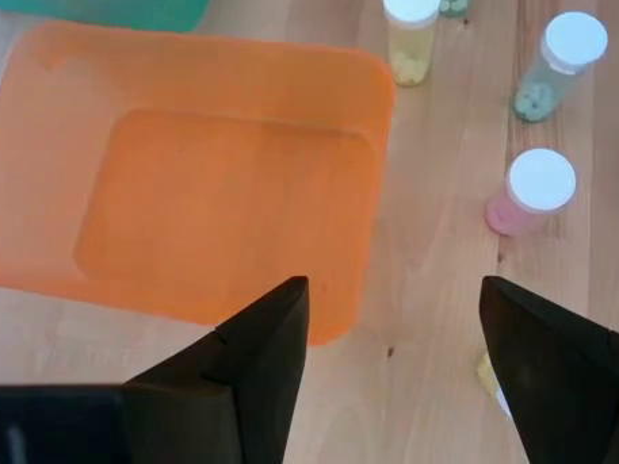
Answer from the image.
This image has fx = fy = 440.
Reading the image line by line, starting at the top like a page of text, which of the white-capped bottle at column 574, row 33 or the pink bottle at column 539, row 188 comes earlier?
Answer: the white-capped bottle
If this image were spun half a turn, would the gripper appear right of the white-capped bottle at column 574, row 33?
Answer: yes
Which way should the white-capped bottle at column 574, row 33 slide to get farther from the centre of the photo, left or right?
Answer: right
